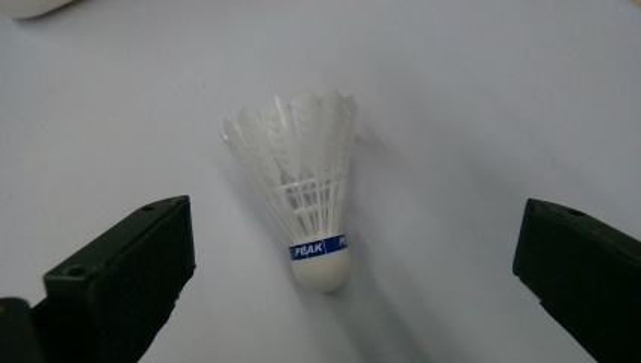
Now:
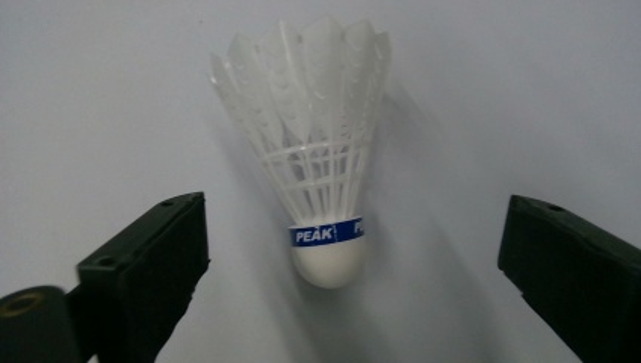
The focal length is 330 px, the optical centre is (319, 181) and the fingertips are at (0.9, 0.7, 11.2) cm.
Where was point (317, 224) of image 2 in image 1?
[310, 241]
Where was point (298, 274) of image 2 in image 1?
[297, 283]
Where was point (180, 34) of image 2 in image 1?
[188, 95]
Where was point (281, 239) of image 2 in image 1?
[283, 258]
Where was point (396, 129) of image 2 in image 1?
[368, 163]
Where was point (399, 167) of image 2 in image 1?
[373, 191]
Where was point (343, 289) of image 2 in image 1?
[335, 294]
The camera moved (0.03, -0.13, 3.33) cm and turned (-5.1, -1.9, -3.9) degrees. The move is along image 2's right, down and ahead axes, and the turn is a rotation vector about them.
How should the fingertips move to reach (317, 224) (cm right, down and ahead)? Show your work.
In image 1: (310, 241)
Lens distortion: small
Without the rotation = (310, 241) rotated by (5.1, 1.9, 3.9) degrees = (318, 211)
Shift in y = 211 - 224 = -13 px
Pixels from centre = 211 - 181 = 30 px
Depth = (focal length * move down - pixels from centre * move ahead) / shift = (330 * (-0.13) - 30 * 3.33) / (-13) = (-42.9 - 99.9) / (-13) = -142.8 / (-13) = 11.0 cm
Right of the camera = (x - centre x) * depth / focal length = (317 - 319) * 11.0 / 330 = -0.1 cm
Down from the camera = (y - centre y) * depth / focal length = (224 - 181) * 11.0 / 330 = 1.4 cm
Offset = (right, down, depth) - fingertips = (-0.1, 1.4, 11.0) - (0.9, 0.7, 11.2) = (-1.0, 0.7, -0.2) cm
Between the fingers? yes
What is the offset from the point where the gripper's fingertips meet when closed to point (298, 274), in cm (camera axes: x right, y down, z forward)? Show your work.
In image 1: (297, 283)
Lens distortion: small
Without the rotation = (297, 283) rotated by (5.1, 1.9, 3.9) degrees = (303, 250)
Shift in y = 250 - 274 = -24 px
Pixels from centre = 250 - 181 = 69 px
Depth = (focal length * move down - pixels from centre * move ahead) / shift = (330 * (-0.13) - 69 * 3.33) / (-24) = (-42.9 - 229.77) / (-24) = -272.67 / (-24) = 11.4 cm
Right of the camera = (x - centre x) * depth / focal length = (298 - 319) * 11.4 / 330 = -0.7 cm
Down from the camera = (y - centre y) * depth / focal length = (274 - 181) * 11.4 / 330 = 3.2 cm
Offset = (right, down, depth) - fingertips = (-0.7, 3.2, 11.4) - (0.9, 0.7, 11.2) = (-1.6, 2.5, 0.2) cm
Between the fingers? no
